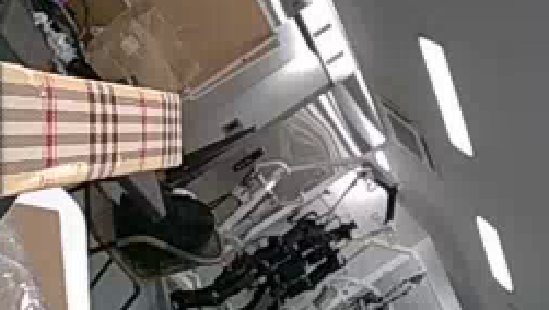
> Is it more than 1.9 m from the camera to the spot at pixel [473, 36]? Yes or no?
Yes
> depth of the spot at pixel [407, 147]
About 5.99 m
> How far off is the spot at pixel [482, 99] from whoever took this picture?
About 3.69 m
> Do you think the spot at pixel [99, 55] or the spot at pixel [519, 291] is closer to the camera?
The spot at pixel [99, 55]
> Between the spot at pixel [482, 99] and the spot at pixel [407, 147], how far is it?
About 2.32 m
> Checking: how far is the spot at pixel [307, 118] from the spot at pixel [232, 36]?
About 1.73 m
